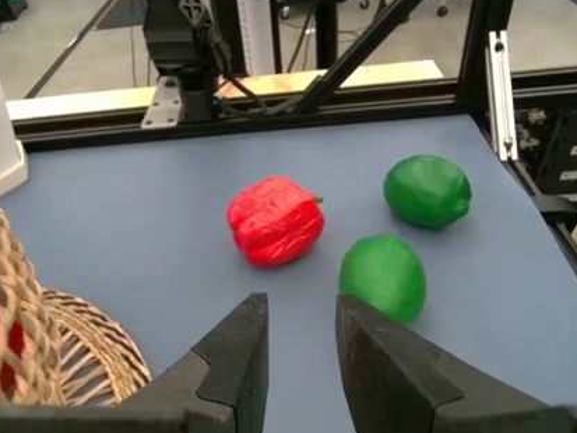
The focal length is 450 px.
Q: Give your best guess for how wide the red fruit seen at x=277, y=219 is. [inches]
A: 3.3 inches
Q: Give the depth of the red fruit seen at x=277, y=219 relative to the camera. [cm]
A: 40.1 centimetres
